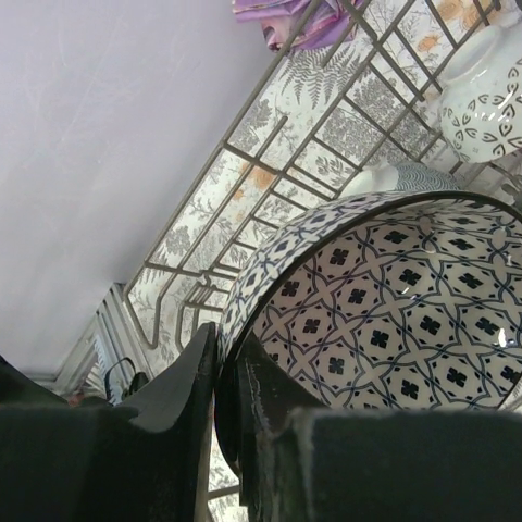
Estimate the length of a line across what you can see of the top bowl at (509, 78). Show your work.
Actual size ≈ 8.6 cm
Edges: (506, 29), (506, 153)
Apparent size = 153 − 29 = 124 px
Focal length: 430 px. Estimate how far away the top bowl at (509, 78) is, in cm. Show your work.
Distance from the camera = focal length × actual size ÷ apparent size = 430 × 8.6 ÷ 124 = 29.8 cm
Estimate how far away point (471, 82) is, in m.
0.31
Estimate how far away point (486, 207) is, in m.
0.14
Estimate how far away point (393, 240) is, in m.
0.17
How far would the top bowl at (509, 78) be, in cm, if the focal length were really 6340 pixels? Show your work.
Distance from the camera = focal length × actual size ÷ apparent size = 6340 × 8.6 ÷ 124 = 439.7 cm
